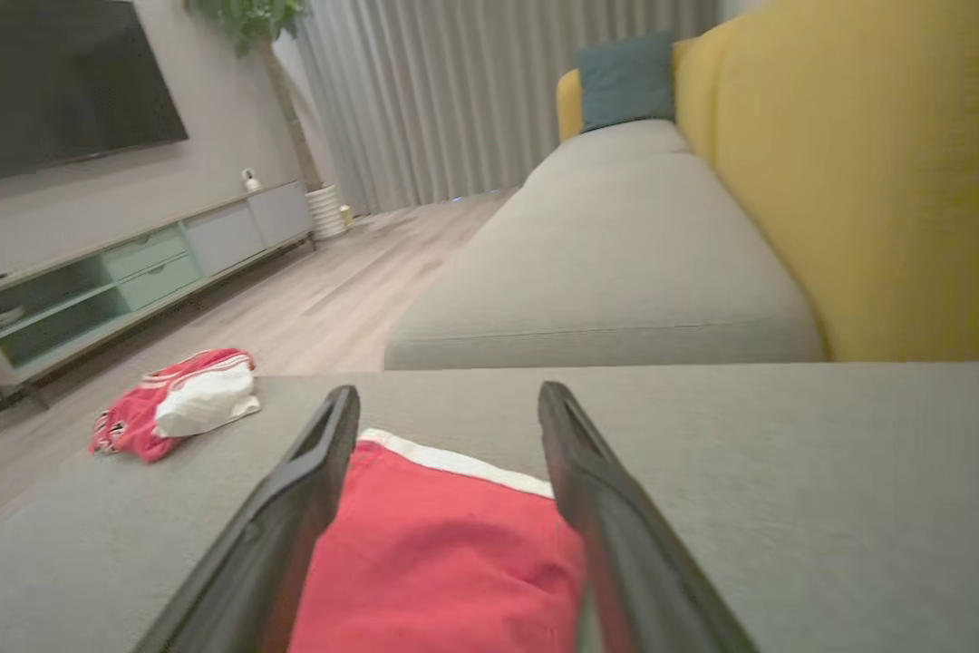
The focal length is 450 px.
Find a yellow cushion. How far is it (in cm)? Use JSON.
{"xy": [871, 87], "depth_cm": 39.4}
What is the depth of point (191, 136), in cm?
278.8
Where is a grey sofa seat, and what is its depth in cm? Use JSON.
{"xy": [617, 270], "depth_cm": 60.4}
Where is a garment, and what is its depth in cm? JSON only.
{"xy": [126, 432], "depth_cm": 46.5}
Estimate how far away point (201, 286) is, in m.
2.432
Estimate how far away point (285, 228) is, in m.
3.018
